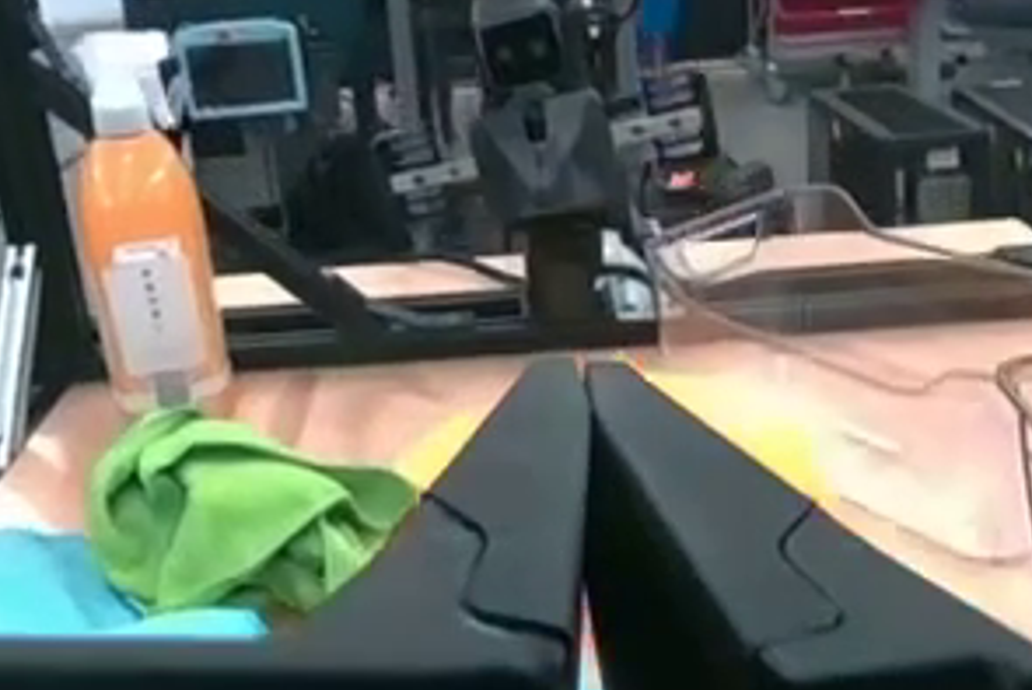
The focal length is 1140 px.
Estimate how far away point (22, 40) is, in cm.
72.9
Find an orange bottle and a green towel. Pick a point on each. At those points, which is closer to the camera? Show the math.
Orange bottle: at (138, 204), depth ≈ 68.1 cm
Green towel: at (239, 527), depth ≈ 51.8 cm
Comparison: 51.8 < 68.1
Closer: green towel
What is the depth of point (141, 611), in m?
0.54
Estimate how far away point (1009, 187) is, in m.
2.13
